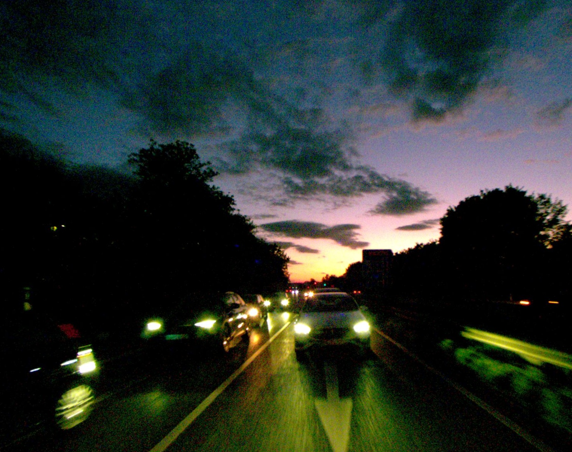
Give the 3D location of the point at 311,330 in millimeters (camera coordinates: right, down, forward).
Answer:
(565, 2352, 8008)

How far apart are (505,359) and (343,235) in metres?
25.2

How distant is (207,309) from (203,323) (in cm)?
293

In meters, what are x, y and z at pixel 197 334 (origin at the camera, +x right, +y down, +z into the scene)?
(-2.04, 2.48, 8.22)

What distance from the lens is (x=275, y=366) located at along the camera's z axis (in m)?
7.52

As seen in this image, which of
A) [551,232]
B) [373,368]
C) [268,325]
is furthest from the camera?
[551,232]

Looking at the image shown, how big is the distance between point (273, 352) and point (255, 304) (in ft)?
26.2

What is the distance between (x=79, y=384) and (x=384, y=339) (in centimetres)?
873

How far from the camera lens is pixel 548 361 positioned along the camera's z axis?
13.8ft

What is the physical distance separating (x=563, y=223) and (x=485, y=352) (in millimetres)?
35816

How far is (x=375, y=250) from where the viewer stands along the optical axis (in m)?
30.3

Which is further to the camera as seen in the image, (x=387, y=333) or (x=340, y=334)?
(x=387, y=333)

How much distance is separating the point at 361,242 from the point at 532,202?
17200 millimetres

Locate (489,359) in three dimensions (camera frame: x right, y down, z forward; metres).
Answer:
(3.64, 2.34, 5.91)

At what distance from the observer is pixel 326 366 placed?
726cm

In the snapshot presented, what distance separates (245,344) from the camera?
37.2 feet

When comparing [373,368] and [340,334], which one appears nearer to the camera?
[373,368]

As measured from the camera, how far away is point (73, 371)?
415cm

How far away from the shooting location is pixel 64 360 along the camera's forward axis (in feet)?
13.4

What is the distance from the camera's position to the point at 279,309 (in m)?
28.5

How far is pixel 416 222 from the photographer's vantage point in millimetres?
13890

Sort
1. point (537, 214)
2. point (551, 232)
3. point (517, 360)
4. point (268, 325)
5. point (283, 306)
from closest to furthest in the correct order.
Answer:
point (517, 360) < point (268, 325) < point (283, 306) < point (551, 232) < point (537, 214)

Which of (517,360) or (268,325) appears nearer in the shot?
(517,360)
